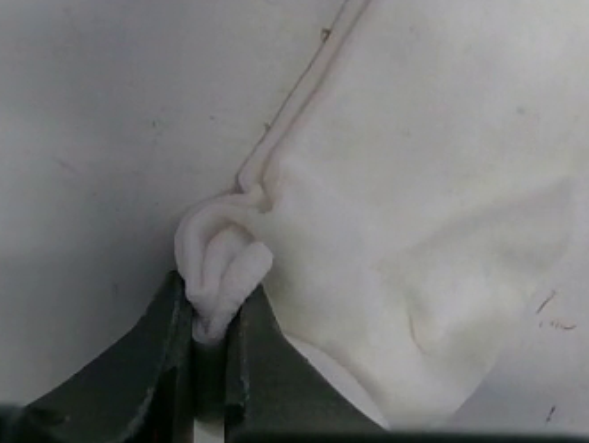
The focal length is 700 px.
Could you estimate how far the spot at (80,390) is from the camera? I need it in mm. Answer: 84 millimetres from the camera.
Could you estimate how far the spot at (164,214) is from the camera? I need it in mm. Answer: 146 millimetres from the camera.
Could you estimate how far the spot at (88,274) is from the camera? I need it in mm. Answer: 143 millimetres from the camera.
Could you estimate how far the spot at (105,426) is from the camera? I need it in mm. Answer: 71 millimetres from the camera.
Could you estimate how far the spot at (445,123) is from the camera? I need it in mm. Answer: 172 millimetres from the camera.
